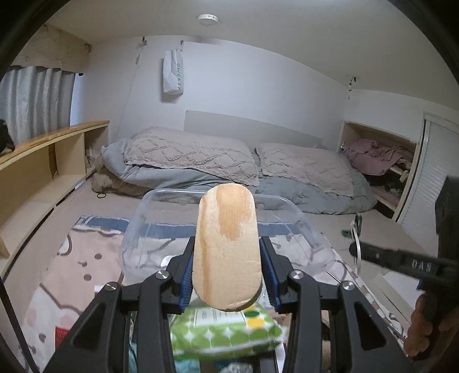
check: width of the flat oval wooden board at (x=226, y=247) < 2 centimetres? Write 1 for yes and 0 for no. 0
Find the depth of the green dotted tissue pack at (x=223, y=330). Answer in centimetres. 18.9 centimetres
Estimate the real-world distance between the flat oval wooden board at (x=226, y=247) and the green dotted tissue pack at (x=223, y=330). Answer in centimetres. 17.8 centimetres
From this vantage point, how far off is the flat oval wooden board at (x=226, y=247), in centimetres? 9.8 centimetres
